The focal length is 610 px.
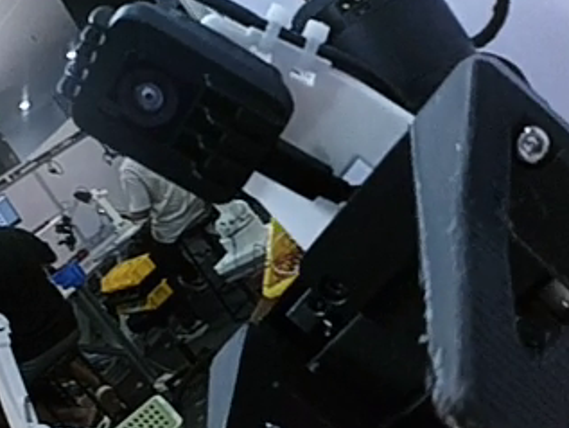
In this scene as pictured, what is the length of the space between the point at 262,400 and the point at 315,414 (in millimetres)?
15

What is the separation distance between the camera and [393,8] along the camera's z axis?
21.3 centimetres

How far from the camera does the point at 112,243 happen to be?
352.2cm

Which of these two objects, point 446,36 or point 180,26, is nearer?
point 180,26

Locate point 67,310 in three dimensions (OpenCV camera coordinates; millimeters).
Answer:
(-1048, 474, 2805)

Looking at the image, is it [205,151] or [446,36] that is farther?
[446,36]

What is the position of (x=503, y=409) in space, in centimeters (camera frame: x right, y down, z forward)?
(2.6, 2.4, 6.8)

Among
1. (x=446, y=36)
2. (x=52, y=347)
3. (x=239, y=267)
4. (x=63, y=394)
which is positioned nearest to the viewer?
(x=446, y=36)

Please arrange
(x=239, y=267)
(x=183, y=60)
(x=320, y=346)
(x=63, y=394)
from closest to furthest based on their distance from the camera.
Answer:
(x=183, y=60) → (x=320, y=346) → (x=239, y=267) → (x=63, y=394)

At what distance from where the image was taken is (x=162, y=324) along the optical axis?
3310 mm

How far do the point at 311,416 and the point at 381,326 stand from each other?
2.9 centimetres

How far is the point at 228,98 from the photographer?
5.56 inches

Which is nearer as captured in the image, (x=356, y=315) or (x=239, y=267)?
(x=356, y=315)

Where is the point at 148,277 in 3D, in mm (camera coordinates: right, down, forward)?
(-716, 339, 3145)

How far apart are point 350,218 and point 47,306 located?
2.856m

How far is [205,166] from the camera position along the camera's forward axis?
0.495 feet

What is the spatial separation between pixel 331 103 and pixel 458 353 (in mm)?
104

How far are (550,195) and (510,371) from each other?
45 millimetres

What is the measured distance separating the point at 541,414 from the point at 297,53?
0.115 metres

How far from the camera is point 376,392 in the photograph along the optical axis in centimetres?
16.0

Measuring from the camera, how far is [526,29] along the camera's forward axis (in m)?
0.583

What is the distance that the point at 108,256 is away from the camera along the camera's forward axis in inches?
137.57

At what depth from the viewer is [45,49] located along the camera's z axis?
354.0cm
